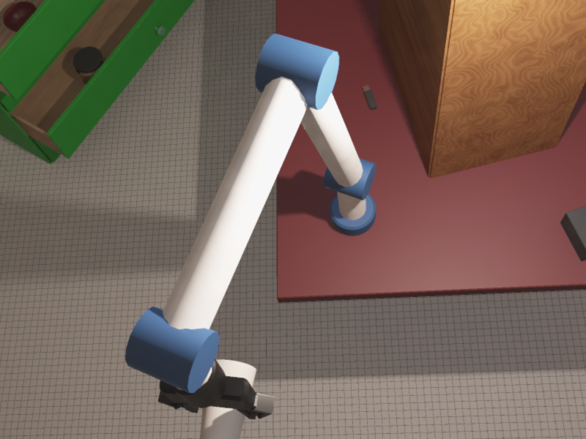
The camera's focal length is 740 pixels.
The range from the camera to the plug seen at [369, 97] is 1.43 metres.
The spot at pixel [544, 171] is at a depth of 1.34 metres.
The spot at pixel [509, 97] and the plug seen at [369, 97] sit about 0.34 metres from each other.
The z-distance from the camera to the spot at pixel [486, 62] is 1.05 metres.
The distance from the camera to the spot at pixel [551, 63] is 1.09 metres.
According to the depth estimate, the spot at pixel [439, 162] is 1.31 metres from the camera.
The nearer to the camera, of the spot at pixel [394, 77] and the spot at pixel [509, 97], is the spot at pixel [509, 97].
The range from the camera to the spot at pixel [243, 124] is 2.21 metres.
